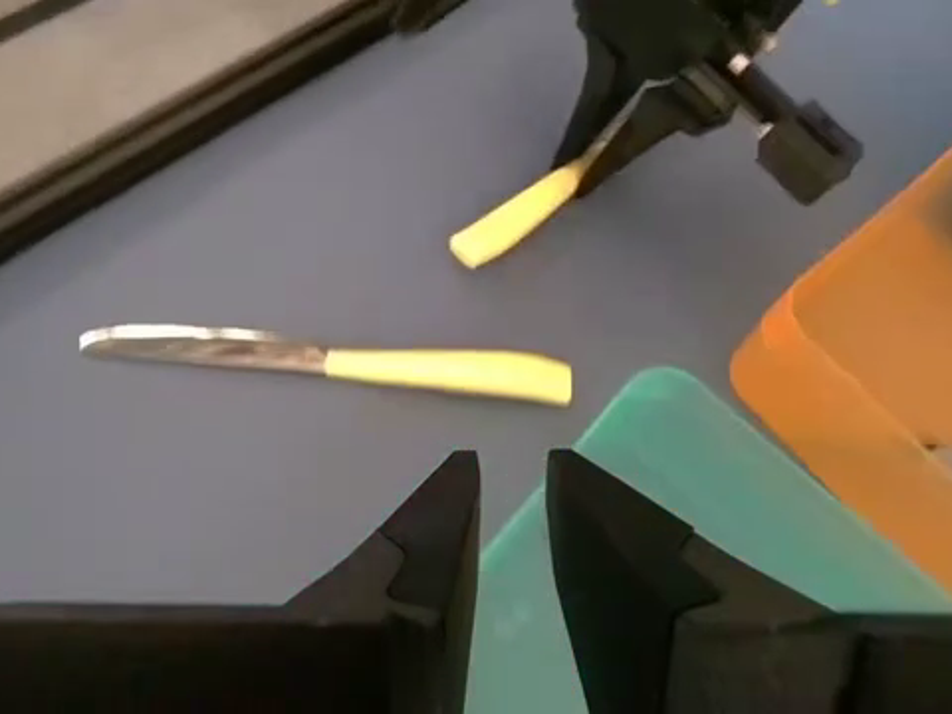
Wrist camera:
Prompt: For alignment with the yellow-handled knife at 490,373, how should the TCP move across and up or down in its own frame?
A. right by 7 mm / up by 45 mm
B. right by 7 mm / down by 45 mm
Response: B

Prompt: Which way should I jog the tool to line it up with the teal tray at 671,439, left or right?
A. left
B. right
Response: B

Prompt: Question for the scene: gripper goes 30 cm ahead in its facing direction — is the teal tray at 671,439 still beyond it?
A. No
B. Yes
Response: A

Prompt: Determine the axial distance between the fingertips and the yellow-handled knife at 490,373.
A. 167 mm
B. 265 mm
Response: A

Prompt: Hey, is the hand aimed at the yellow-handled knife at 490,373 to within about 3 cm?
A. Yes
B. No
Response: B

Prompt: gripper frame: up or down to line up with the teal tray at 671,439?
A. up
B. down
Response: B

